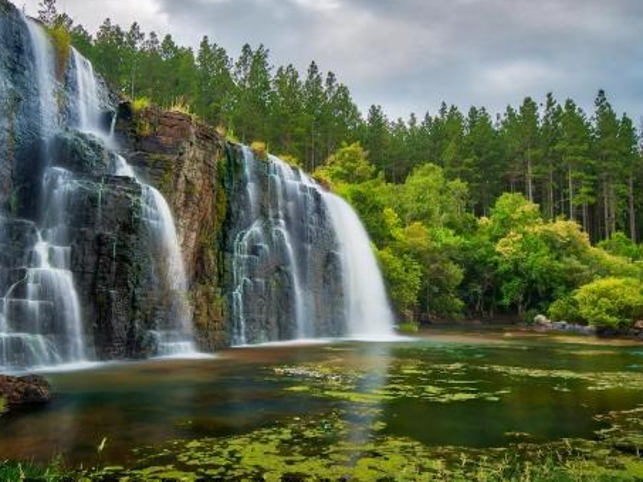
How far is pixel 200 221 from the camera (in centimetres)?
2440

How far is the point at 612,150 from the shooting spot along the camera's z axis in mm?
66879

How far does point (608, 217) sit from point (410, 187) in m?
24.7

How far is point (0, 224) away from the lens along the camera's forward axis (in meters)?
16.4

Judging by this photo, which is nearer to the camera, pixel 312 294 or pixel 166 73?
pixel 312 294

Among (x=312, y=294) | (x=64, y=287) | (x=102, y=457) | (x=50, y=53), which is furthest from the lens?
(x=312, y=294)

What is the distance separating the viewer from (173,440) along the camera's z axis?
25.3 feet

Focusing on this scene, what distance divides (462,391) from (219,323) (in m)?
14.0

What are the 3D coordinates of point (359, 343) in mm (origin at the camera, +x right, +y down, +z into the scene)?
(1771, 4885, 26851)

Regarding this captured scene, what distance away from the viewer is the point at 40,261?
56.5 feet

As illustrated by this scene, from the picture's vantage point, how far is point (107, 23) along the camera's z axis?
209 feet

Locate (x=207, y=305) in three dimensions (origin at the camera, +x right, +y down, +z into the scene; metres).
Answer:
(-4.94, 2.80, 23.92)

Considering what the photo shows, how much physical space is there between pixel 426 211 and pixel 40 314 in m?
45.1

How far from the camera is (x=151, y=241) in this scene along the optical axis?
20467 millimetres

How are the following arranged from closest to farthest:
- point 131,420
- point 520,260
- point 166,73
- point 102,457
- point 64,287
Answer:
point 102,457 < point 131,420 < point 64,287 < point 520,260 < point 166,73

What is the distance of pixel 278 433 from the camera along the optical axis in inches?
326

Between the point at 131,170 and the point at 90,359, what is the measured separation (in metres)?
8.29

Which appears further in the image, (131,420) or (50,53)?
(50,53)

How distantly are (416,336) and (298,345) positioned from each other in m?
9.04

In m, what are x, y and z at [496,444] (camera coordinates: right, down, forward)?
(2.42, 2.85, 8.07)

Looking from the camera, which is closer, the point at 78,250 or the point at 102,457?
the point at 102,457

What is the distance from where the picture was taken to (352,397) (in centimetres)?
1152

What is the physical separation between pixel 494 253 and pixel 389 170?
95.1ft
